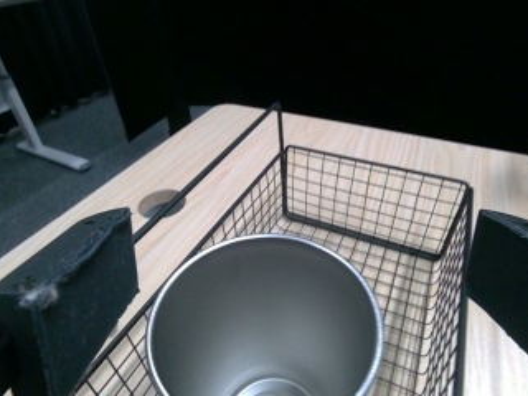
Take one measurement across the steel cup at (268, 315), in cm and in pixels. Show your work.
Real span: about 8.5 cm
Edges: (150, 315), (380, 315)
Span in the image = 380 - 150 = 230 px
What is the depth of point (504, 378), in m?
0.223
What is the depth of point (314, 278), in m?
0.166
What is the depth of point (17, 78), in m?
1.953
